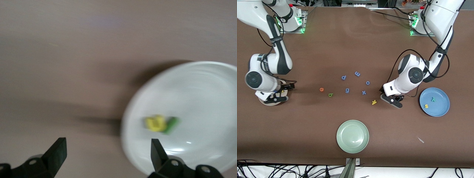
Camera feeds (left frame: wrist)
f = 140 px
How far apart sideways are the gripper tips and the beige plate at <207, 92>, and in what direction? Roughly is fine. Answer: Right: 14 cm
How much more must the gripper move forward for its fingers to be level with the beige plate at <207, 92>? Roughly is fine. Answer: 5 cm
